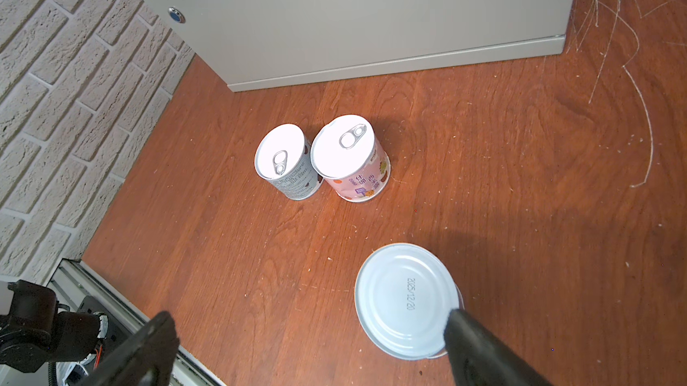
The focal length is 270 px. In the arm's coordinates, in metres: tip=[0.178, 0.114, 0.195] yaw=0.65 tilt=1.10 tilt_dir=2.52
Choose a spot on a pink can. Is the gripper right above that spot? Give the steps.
Pink can: pixel (351, 159)
Going straight down, the gripper lands at: (401, 336)
Gap right in the picture: about -0.025 m
Gap up in the picture: about 0.151 m
Picture right, in the arm's axes = (cos(yaw), sin(yaw)) = (cos(0.65), sin(0.65)) = (0.796, 0.605)
Picture up, in the arm's axes = (-sin(yaw), cos(yaw)) = (-0.605, 0.796)
Move = gap right * picture right + gap up * picture up = -0.025 * (0.796, 0.605) + 0.151 * (-0.605, 0.796) = (-0.111, 0.105) m
Goal = tip + move = (0.178, 0.114) + (-0.111, 0.105) = (0.067, 0.219) m
Distance to move = sqrt((-0.111)^2 + 0.105^2) = 0.153 m
Lined up (within 0.02 m)? 0.153 >= 0.02, so no
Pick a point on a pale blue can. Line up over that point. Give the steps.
Pale blue can: pixel (288, 163)
Going straight down, the gripper lands at: (401, 336)
Gap right in the picture: about -0.105 m
Gap up in the picture: about 0.173 m
Picture right, in the arm's axes = (cos(yaw), sin(yaw)) = (cos(0.65), sin(0.65)) = (0.796, 0.605)
Picture up, in the arm's axes = (-sin(yaw), cos(yaw)) = (-0.605, 0.796)
Move = gap right * picture right + gap up * picture up = -0.105 * (0.796, 0.605) + 0.173 * (-0.605, 0.796) = (-0.188, 0.074) m
Goal = tip + move = (0.178, 0.114) + (-0.188, 0.074) = (-0.010, 0.188) m
Distance to move = sqrt((-0.188)^2 + 0.074^2) = 0.202 m
Lined up before moving (within 0.02 m)? 0.202 >= 0.02, so no
